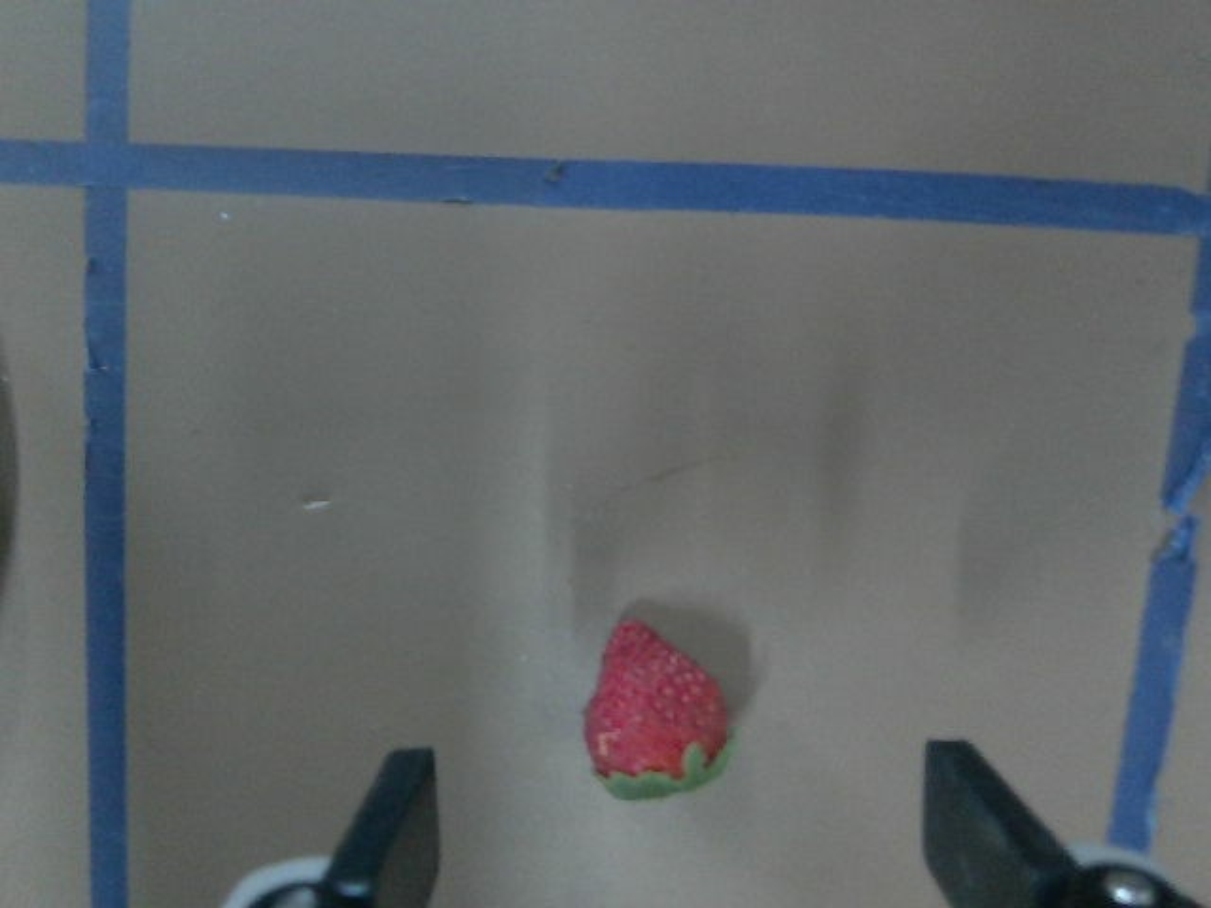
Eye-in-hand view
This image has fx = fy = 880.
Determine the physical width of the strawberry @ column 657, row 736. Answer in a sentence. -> The strawberry @ column 657, row 736 is approximately 28 mm in width.
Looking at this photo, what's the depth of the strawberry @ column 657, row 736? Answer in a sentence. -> The strawberry @ column 657, row 736 is at a depth of 172 mm.
